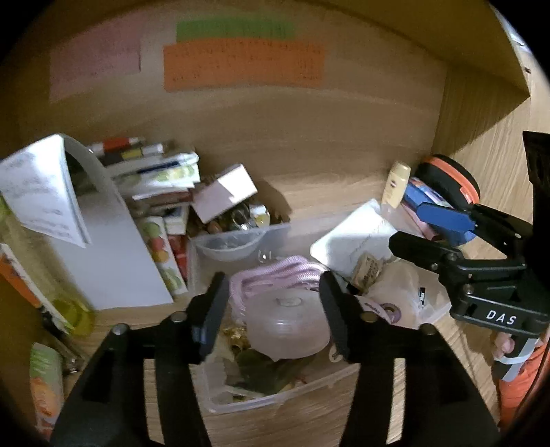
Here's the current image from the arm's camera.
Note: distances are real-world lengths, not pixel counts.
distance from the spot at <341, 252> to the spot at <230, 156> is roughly 19 cm
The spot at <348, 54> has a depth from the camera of 22 cm.
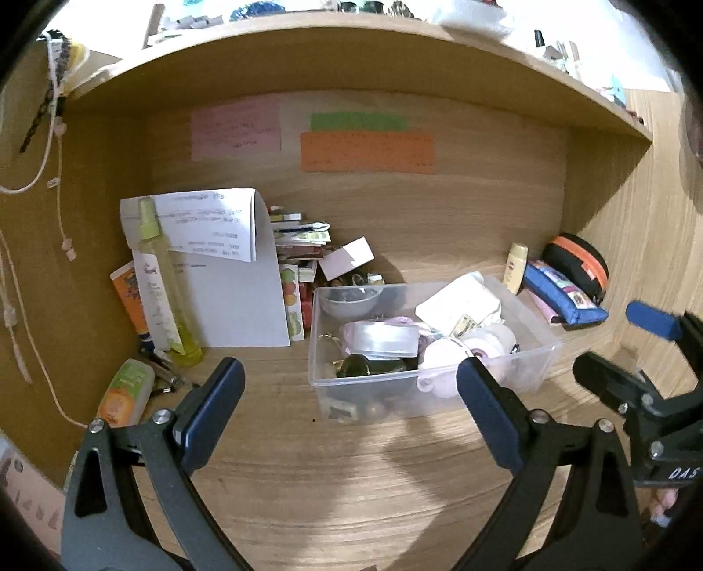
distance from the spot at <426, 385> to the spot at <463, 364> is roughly 13 cm
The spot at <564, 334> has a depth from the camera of 34 cm.
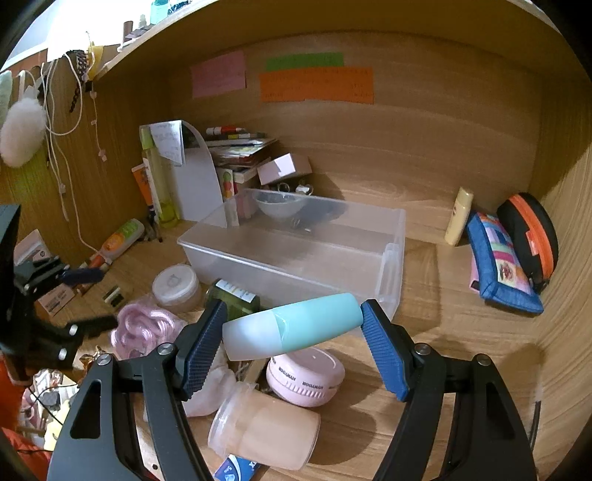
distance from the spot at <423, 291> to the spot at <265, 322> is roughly 25 cm
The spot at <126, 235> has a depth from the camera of 37 cm.
